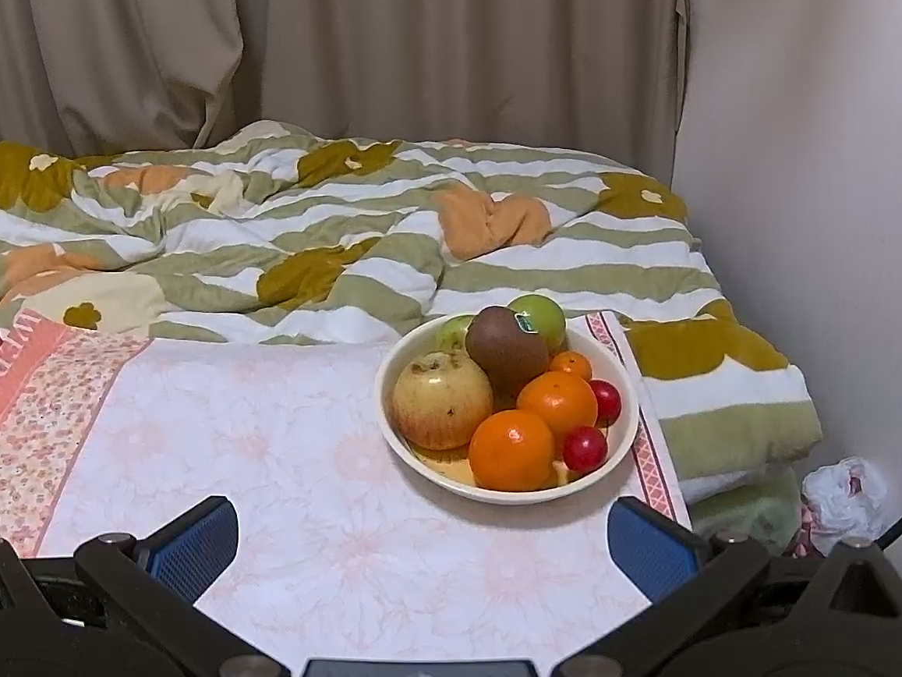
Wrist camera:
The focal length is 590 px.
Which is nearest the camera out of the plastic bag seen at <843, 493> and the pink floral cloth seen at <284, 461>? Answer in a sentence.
It's the pink floral cloth.
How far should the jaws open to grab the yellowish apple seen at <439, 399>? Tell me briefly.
Somewhere near 7.3 centimetres.
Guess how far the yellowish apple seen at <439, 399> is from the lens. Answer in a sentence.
That's 39.6 centimetres.
